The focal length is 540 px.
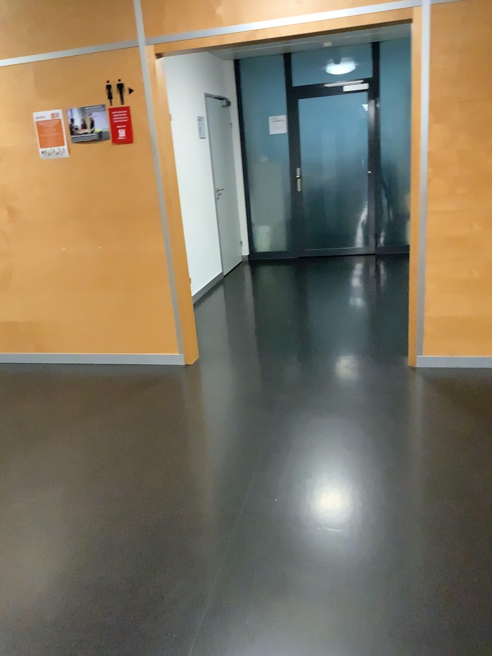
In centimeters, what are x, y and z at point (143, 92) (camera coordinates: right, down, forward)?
(-63, -141, 334)

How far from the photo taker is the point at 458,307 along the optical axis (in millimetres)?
3328

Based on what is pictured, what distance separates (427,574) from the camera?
5.94 ft

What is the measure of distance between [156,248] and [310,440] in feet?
5.56

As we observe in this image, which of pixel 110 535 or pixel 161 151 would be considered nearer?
pixel 110 535

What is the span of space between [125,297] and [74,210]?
2.24 ft

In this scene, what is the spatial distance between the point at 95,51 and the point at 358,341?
2625 mm

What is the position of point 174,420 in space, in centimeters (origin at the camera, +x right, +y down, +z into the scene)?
(-40, 56, 306)

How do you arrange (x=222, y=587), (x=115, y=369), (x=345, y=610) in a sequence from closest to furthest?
1. (x=345, y=610)
2. (x=222, y=587)
3. (x=115, y=369)

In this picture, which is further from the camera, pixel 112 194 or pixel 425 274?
pixel 112 194

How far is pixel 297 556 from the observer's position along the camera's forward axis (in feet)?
6.36

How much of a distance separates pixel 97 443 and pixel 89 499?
1.69 feet

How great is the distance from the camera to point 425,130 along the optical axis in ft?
10.0

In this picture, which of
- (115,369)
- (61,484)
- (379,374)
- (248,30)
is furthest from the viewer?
(115,369)

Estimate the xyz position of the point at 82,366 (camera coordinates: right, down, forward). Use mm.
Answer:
(-1195, 335, 3977)

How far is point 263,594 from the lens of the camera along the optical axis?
178 centimetres

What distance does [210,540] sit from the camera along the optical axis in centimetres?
206

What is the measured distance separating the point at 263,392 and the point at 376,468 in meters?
1.03

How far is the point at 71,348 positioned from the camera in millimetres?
4055

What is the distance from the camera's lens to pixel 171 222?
3.63 m

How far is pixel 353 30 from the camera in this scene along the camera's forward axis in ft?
10.1

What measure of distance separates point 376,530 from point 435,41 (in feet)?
8.26
